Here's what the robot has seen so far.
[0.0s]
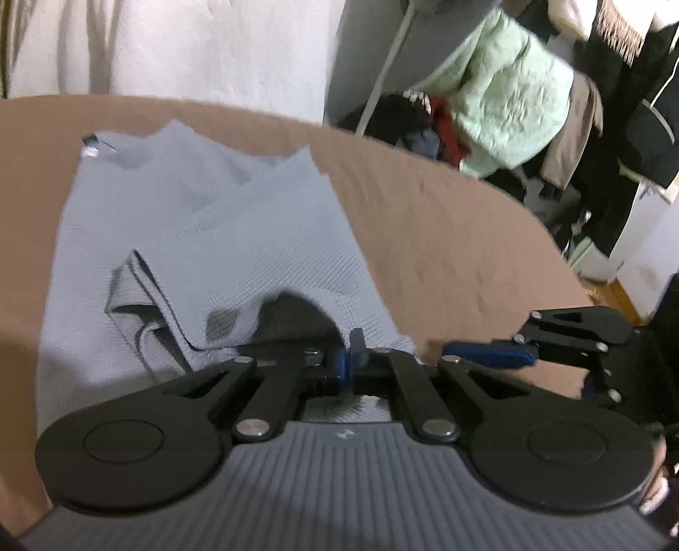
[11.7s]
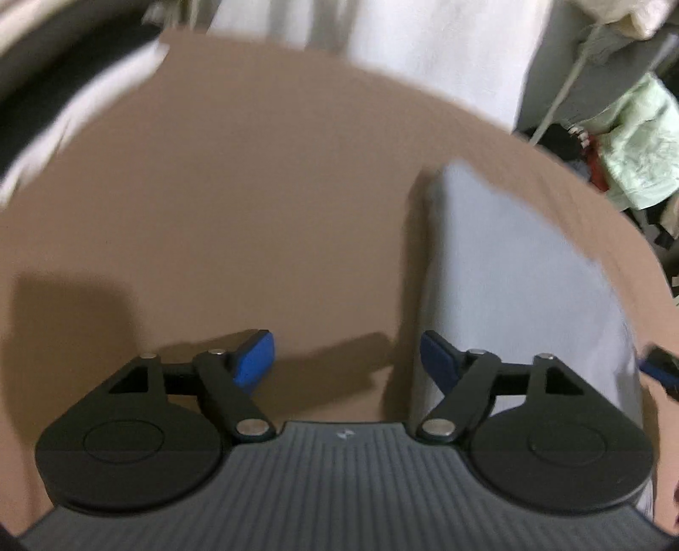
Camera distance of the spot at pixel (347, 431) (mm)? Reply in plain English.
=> It's 65mm away.
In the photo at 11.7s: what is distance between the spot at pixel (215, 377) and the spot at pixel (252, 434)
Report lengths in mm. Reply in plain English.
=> Approximately 29mm.
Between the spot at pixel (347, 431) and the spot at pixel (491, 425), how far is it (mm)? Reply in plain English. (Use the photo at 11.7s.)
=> Looks like 33mm.
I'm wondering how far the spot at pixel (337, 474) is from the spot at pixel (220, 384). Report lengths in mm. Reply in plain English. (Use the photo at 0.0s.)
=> The distance is about 46mm.
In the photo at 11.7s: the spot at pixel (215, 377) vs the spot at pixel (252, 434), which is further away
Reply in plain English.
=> The spot at pixel (215, 377), it's more distant.
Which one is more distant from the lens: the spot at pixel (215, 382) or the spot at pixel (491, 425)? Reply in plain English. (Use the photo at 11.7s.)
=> It would be the spot at pixel (215, 382).
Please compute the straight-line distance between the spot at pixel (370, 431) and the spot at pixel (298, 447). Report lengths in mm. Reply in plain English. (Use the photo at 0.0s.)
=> approx 17mm
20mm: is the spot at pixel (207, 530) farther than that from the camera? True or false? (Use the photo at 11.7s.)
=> True.
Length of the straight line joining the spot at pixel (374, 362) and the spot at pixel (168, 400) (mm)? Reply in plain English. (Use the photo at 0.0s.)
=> Looks like 68mm.
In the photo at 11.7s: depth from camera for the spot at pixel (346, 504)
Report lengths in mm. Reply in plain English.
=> Around 45mm.
